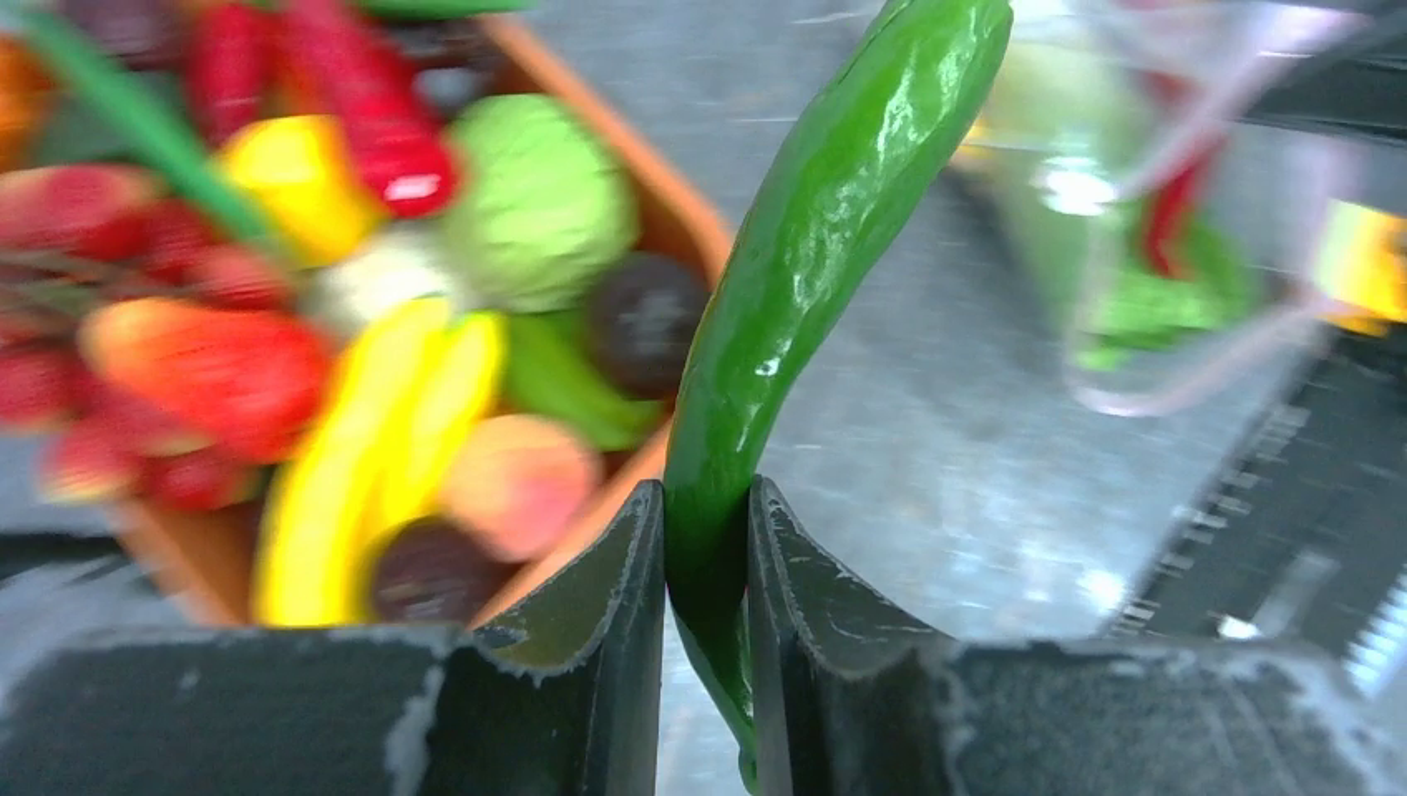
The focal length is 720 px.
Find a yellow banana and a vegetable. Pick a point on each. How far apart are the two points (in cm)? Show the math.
Yellow banana: at (457, 398), depth: about 31.1 cm
Vegetable: at (540, 231), depth: about 30.4 cm
Gap in the image plane: about 8.0 cm
Depth gap = 31.1 - 30.4 = 0.7 cm
Distance = sqrt(gap in the image plane^2 + depth gap^2) = sqrt(8.0^2 + 0.7^2) = 8.0 cm
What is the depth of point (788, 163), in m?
0.13
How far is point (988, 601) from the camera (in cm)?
44.6
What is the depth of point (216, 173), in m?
0.30
